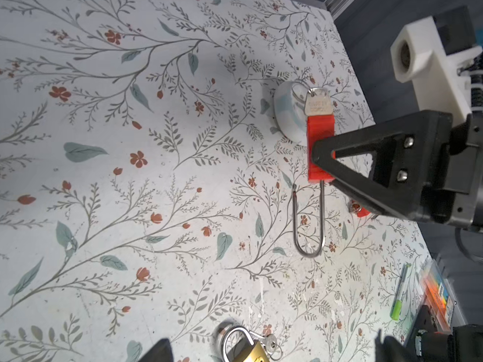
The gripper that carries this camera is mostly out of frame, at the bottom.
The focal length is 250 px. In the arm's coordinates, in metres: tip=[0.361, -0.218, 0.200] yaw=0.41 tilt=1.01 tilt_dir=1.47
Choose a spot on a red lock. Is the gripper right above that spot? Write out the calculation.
Red lock: pixel (320, 130)
Going straight down, the gripper lands at: (151, 329)
Error right in the picture ≈ 0.057 m
Error up in the picture ≈ 0.131 m
Picture right, in the arm's axes = (cos(yaw), sin(yaw)) = (cos(0.41), sin(0.41)) = (0.917, 0.399)
Picture up, in the arm's axes = (-sin(yaw), cos(yaw)) = (-0.399, 0.917)
Move = error right × picture right + error up × picture up = 0.057 × (0.917, 0.399) + 0.131 × (-0.399, 0.917) = (0.000, 0.143) m
Goal = tip + move = (0.361, -0.218) + (0.000, 0.143) = (0.361, -0.075) m
Distance to move = √(0.000² + 0.143²) = 0.143 m
Lined up (within 0.02 m)? 0.143 ≥ 0.02, so no
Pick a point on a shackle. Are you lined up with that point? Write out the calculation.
Shackle: pixel (322, 214)
Going straight down, the gripper lands at: (151, 329)
Error right in the picture ≈ 0.241 m
Error up in the picture ≈ 0.156 m
Picture right, in the arm's axes = (cos(yaw), sin(yaw)) = (cos(0.41), sin(0.41)) = (0.917, 0.399)
Picture up, in the arm's axes = (-sin(yaw), cos(yaw)) = (-0.399, 0.917)
Move = error right × picture right + error up × picture up = 0.241 × (0.917, 0.399) + 0.156 × (-0.399, 0.917) = (0.159, 0.239) m
Goal = tip + move = (0.361, -0.218) + (0.159, 0.239) = (0.520, 0.021) m
Distance to move = √(0.159² + 0.239²) = 0.287 m
Lined up (within 0.02 m)? 0.287 ≥ 0.02, so no
